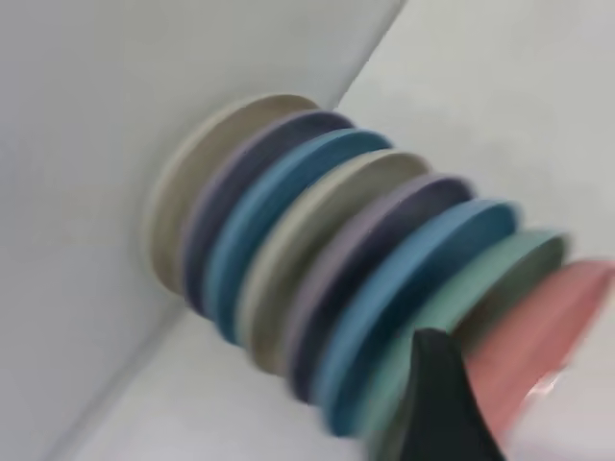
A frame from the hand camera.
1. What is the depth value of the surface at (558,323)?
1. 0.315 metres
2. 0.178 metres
1
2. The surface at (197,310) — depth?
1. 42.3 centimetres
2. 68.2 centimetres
1
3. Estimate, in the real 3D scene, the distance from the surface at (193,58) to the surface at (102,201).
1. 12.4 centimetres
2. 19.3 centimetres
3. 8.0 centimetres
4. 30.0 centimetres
1
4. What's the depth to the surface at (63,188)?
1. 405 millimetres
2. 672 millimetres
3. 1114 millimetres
1
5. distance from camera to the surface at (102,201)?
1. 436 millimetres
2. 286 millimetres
1
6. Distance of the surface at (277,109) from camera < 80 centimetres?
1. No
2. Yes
2
